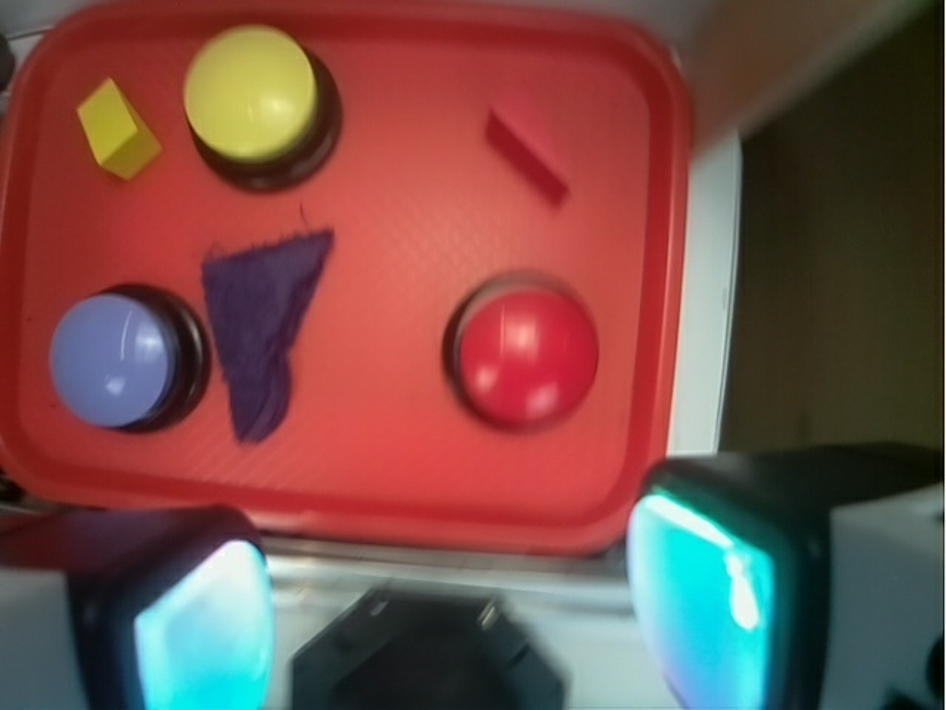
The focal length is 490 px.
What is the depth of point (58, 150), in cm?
28.3
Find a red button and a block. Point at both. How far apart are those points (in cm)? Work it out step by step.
Red button: at (526, 351), depth ≈ 25.1 cm
Block: at (123, 144), depth ≈ 25.9 cm
Offset across the image ≈ 25.2 cm
Depth offset = 25.9 − 25.1 = 0.8 cm
Distance = √(offset across the image² + depth offset²) = √(25.2² + 0.8²) = 25.2 cm
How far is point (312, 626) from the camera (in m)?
0.282
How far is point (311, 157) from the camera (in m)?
0.268
